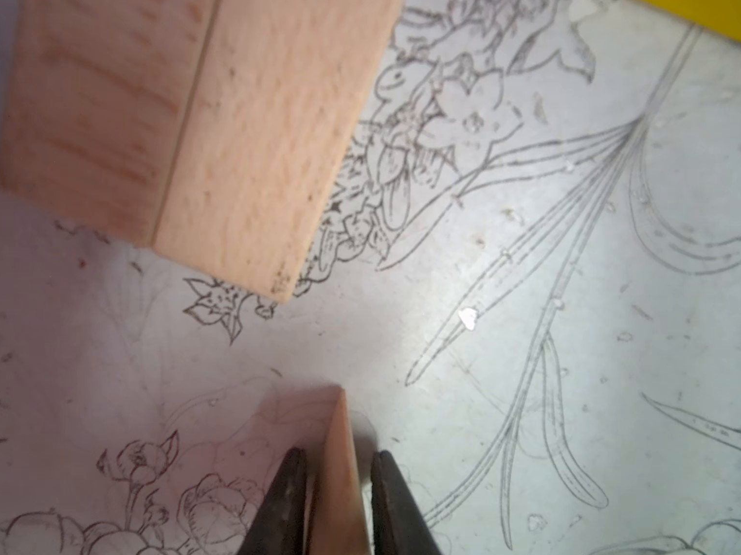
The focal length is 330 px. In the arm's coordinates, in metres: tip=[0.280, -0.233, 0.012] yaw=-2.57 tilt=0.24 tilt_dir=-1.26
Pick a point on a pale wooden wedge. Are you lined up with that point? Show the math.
Pale wooden wedge: at (337, 502)
Spot straight below the gripper: (340, 469)
Gap right in the image ≈ -0.002 m
Gap up in the image ≈ 0.007 m, after correcting for the viewing angle (in raw pixels, the point is below the landing spot)
Image right, in the arm's axes = (cos(yaw), sin(yaw)) = (cos(-2.57), sin(-2.57)) = (-0.841, -0.541)
Image up, in the arm's axes = (-sin(yaw), cos(yaw)) = (0.541, -0.841)
Move = gap right · image right + gap up · image up = -0.002 · (-0.841, -0.541) + 0.007 · (0.541, -0.841) = (0.005, -0.005) m
New position = tip + move = (0.280, -0.233) + (0.005, -0.005) = (0.285, -0.238) m
Distance to move = √(0.005² + (-0.005)²) = 0.007 m
Lined up (within 0.02 m)? 0.007 < 0.02, so yes
